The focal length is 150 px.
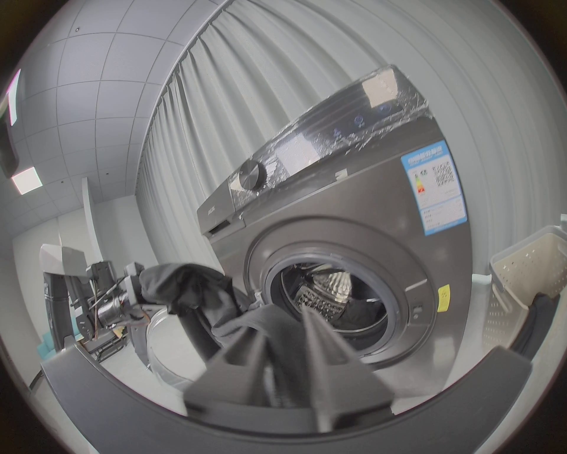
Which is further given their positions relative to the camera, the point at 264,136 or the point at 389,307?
the point at 264,136

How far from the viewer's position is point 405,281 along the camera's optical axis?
0.659 feet

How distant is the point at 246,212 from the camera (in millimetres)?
323

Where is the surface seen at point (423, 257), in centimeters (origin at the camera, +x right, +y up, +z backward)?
(20.2, -4.4, -17.2)

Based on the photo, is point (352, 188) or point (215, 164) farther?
point (215, 164)

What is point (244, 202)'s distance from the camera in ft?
1.009

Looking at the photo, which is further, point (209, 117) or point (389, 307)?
point (209, 117)

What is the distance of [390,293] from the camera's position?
0.215m

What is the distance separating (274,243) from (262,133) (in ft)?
2.589

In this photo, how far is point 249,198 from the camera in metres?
0.296

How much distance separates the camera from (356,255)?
238 millimetres

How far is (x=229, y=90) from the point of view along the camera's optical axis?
0.850 meters

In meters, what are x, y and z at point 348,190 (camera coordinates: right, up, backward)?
(0.093, 0.052, -0.205)

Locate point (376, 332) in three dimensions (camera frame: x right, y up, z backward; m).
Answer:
(0.235, -0.267, -0.302)

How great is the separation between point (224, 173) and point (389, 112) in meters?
1.105

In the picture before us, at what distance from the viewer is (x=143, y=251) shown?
2714 mm

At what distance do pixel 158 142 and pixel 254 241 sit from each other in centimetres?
246.4

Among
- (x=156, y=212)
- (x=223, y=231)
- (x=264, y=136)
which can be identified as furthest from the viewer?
(x=156, y=212)

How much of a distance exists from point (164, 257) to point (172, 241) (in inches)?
35.38

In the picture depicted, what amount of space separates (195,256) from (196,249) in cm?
13.8

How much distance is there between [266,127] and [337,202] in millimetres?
821

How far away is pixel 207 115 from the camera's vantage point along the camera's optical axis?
1007 mm

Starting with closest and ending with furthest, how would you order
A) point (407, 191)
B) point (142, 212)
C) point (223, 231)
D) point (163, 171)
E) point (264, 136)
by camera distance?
point (407, 191) → point (223, 231) → point (264, 136) → point (163, 171) → point (142, 212)
